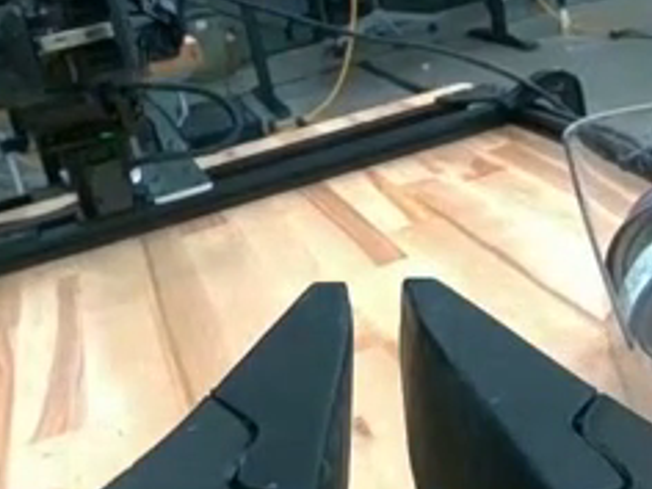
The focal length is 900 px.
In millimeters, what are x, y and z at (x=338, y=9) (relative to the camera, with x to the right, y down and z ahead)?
(62, -1196, 4514)

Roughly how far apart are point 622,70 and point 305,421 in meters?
4.095

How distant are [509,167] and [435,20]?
4196 mm

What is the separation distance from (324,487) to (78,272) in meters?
0.669

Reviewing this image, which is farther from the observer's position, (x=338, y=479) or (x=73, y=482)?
(x=73, y=482)

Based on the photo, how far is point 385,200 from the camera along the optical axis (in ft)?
2.342

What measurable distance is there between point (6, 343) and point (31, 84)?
0.180 metres

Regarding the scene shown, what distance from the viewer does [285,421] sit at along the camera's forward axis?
0.071m

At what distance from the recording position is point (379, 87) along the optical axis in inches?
161.80

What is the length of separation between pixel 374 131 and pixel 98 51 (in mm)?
342

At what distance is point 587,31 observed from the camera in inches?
182.07

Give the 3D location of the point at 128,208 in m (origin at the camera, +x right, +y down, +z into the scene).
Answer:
(-0.167, -0.031, 0.759)

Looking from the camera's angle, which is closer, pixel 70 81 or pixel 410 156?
pixel 70 81

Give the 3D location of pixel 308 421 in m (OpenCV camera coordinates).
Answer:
(-0.001, 0.014, 0.071)

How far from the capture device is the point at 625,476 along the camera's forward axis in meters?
0.063

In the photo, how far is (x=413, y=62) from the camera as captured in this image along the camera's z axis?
4484mm

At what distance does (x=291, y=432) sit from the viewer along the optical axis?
69 millimetres

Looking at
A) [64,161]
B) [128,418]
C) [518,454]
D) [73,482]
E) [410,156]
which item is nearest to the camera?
[518,454]

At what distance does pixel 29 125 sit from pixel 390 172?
0.298 m

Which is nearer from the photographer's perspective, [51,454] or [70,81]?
[51,454]

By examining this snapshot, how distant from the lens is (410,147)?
0.810 m

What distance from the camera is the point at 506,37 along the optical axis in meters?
4.710

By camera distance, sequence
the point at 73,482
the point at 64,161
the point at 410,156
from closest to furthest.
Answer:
the point at 73,482
the point at 64,161
the point at 410,156
